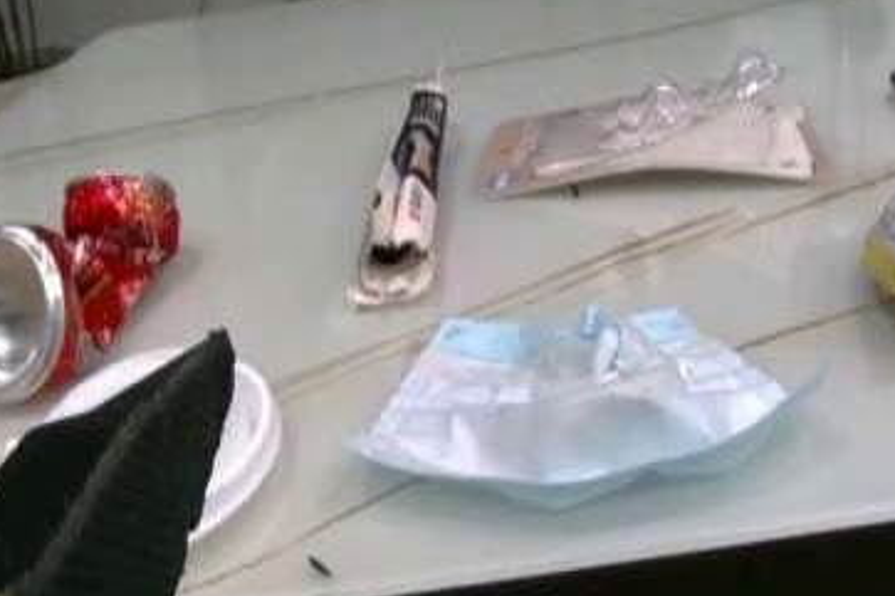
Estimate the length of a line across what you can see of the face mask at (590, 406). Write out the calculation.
Actual size ≈ 14.3 cm
Opposite edges: (378, 422), (784, 393)
Apparent size = sqrt((784 - 378)^2 + (422 - 393)^2) = 407 px
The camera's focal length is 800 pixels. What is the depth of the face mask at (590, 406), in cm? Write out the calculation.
Depth = focal length * actual size / apparent size = 800 * 14.3 / 407 = 28.1 cm
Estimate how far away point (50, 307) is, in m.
0.328
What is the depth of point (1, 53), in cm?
229.0
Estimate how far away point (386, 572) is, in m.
0.247
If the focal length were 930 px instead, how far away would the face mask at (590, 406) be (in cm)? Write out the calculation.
Depth = focal length * actual size / apparent size = 930 * 14.3 / 407 = 32.7 cm
